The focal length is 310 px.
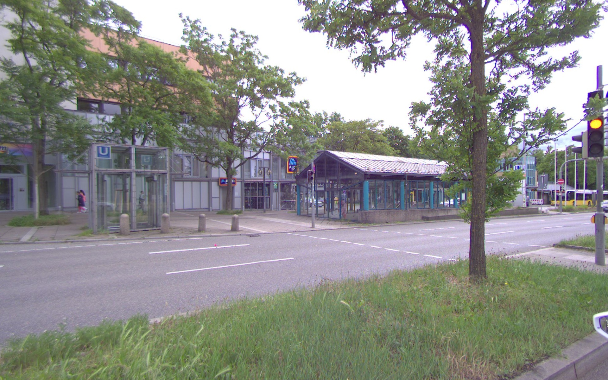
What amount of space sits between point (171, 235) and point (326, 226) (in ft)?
24.1

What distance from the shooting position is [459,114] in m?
4.48

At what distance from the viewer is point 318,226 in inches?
626

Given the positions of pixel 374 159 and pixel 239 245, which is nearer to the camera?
pixel 239 245

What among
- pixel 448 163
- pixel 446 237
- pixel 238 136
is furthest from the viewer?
pixel 238 136

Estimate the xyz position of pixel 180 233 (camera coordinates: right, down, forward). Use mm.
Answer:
(-5067, 1585, 12562)

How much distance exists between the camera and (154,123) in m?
15.0

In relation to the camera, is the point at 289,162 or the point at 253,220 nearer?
the point at 253,220

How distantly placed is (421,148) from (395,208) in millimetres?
16013

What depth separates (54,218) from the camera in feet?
49.7

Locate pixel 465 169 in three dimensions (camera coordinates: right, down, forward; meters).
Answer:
(2.35, -0.32, 4.59)

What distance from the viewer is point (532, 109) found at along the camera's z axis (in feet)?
15.8

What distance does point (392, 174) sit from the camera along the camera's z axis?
21441 millimetres

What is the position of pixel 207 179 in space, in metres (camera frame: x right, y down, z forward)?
(-9.31, -1.20, 29.38)

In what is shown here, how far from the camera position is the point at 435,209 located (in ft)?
75.2

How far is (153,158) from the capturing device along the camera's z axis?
15934 mm

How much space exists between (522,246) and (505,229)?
5.31 m

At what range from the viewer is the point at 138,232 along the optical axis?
40.6 feet

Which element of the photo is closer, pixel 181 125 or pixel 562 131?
pixel 562 131

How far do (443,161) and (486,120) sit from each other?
846mm

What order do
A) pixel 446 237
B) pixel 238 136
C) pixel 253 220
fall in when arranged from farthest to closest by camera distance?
pixel 238 136, pixel 253 220, pixel 446 237

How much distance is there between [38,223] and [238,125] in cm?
1534

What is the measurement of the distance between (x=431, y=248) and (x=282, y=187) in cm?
3190
